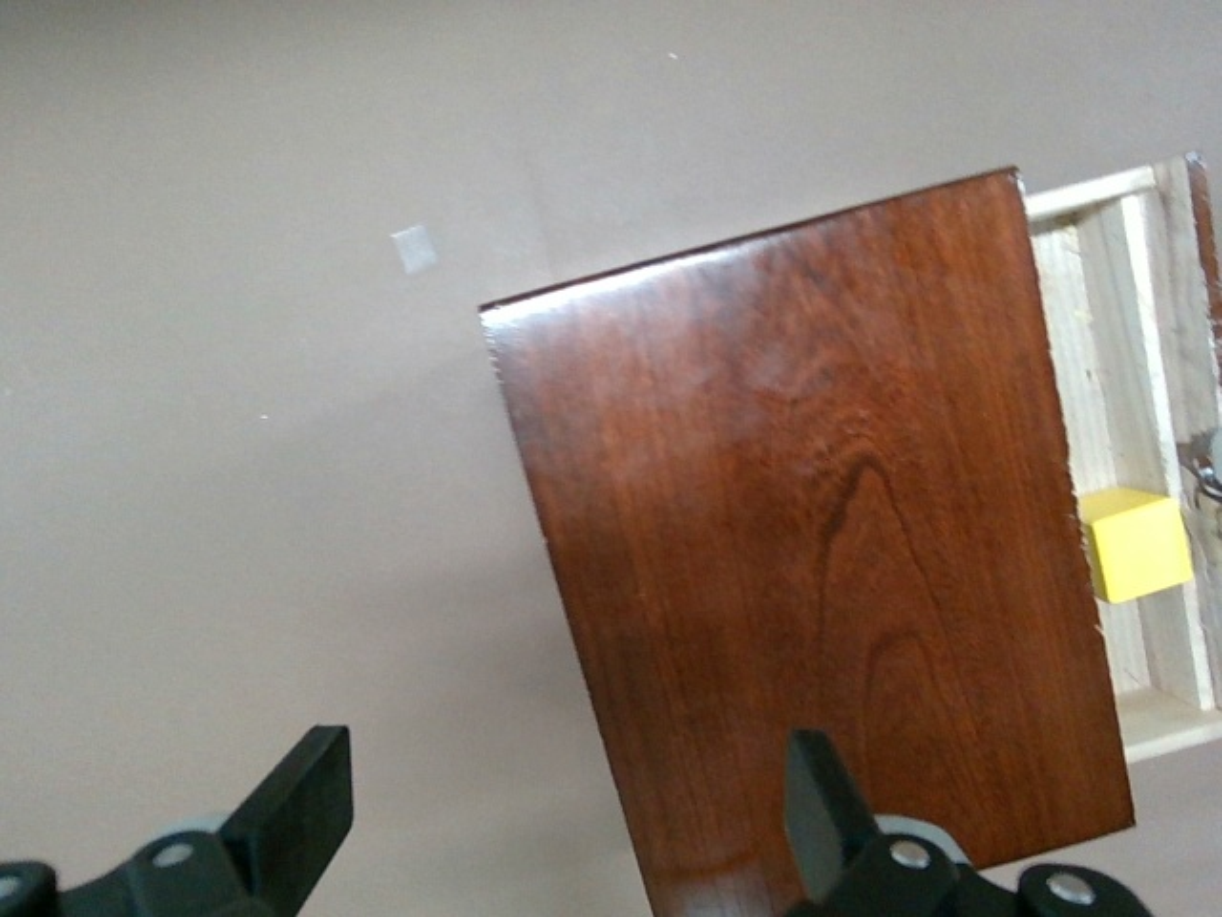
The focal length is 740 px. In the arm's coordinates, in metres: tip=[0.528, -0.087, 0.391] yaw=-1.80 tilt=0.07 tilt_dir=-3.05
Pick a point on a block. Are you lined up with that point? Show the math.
Block: at (1135, 526)
Spot straight below the gripper: (587, 538)
Gap right in the picture ≈ 0.302 m
Gap up in the picture ≈ -0.012 m
Picture right, in the arm's axes = (cos(yaw), sin(yaw)) = (cos(-1.80), sin(-1.80)) = (-0.227, -0.974)
Picture up, in the arm's axes = (-sin(yaw), cos(yaw)) = (0.974, -0.227)
Move = gap right × picture right + gap up × picture up = 0.302 × (-0.227, -0.974) + (-0.012) × (0.974, -0.227) = (-0.080, -0.291) m
Goal = tip + move = (0.528, -0.087) + (-0.080, -0.291) = (0.448, -0.378) m
Distance to move = √((-0.080)² + (-0.291)²) = 0.302 m
Lined up (within 0.02 m)? 0.302 ≥ 0.02, so no
